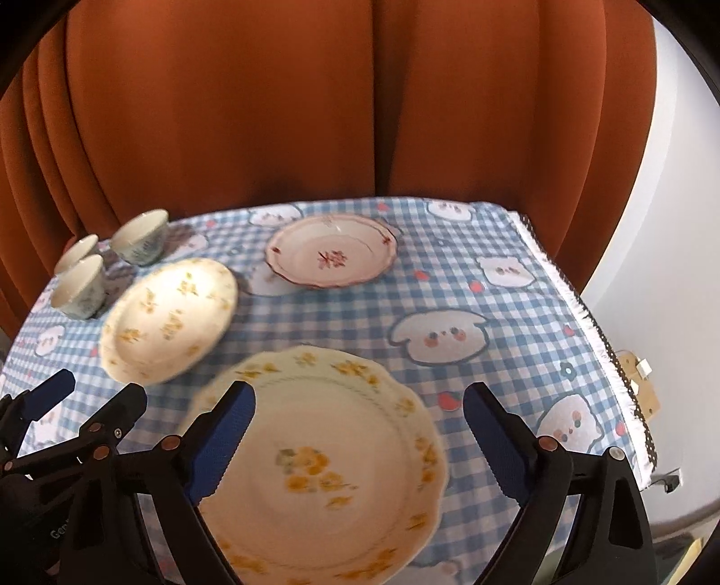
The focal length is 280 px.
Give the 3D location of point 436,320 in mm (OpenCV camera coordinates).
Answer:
(90, 13, 311)

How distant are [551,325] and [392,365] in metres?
0.232

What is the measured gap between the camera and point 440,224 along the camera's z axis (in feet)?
1.528

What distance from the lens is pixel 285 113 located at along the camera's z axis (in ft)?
1.190

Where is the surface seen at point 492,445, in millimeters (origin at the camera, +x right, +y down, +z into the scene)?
(47, 47, 80)

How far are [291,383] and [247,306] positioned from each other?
0.445 ft

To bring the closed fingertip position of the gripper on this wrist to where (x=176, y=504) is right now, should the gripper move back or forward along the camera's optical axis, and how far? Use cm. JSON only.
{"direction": "back", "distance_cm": 8.6}

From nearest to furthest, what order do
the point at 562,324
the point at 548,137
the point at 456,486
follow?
the point at 456,486
the point at 562,324
the point at 548,137

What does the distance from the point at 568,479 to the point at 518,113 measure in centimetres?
58.6

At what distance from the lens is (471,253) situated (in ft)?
1.347

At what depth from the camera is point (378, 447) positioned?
20.6cm

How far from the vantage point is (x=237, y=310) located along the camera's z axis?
31.8 centimetres

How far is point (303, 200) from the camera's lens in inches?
19.60

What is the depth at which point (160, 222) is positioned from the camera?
35.0 centimetres

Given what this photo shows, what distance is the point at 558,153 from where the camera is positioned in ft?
1.157

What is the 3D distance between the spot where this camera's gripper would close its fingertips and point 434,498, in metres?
0.110

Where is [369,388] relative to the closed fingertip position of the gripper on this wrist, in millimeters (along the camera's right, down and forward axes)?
(8, 29, 96)

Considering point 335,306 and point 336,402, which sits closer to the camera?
point 336,402

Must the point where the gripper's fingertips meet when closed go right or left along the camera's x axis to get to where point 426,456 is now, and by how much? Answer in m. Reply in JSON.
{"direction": "right", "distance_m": 0.050}

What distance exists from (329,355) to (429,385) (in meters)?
0.100

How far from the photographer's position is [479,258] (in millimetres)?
400

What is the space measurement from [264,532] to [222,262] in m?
0.361

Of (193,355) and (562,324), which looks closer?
(193,355)

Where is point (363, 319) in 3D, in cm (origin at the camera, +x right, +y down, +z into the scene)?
(0.6, 1.2, 31.1)

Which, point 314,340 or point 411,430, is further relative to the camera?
point 314,340

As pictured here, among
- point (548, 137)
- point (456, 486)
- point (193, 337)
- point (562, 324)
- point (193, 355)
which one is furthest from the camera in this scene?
point (548, 137)

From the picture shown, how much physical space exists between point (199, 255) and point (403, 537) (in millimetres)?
459
